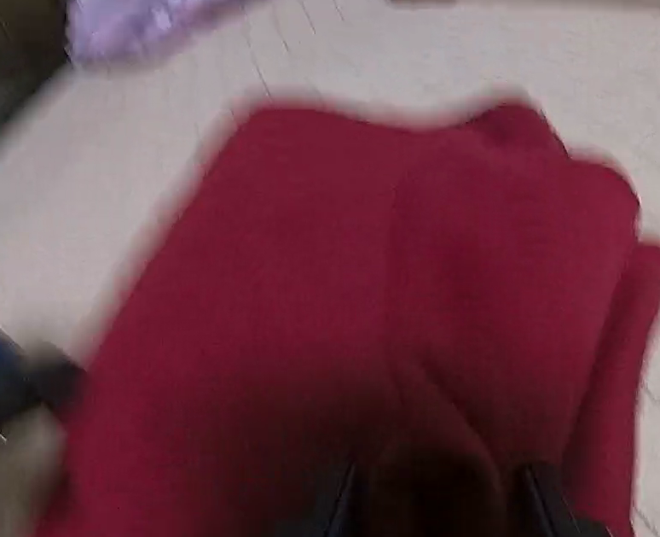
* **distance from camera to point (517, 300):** 13.3 centimeters
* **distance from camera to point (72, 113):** 57.1 centimeters
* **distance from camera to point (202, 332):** 17.0 centimeters
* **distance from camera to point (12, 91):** 94.5 centimeters
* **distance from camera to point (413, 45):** 41.0 centimeters
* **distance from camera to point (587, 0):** 44.2 centimeters
